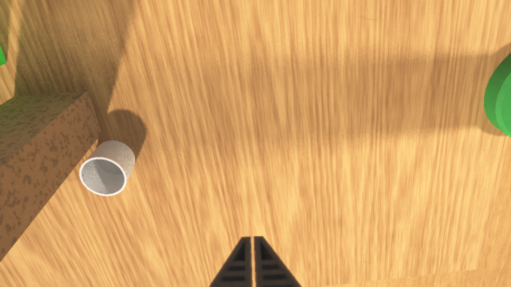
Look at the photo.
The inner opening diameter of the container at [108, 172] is 36 mm.
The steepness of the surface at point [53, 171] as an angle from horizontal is 90 degrees.
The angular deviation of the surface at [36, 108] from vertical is 0 degrees.
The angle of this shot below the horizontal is 62 degrees.
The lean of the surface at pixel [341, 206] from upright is 90 degrees.
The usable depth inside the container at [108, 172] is 30 mm.
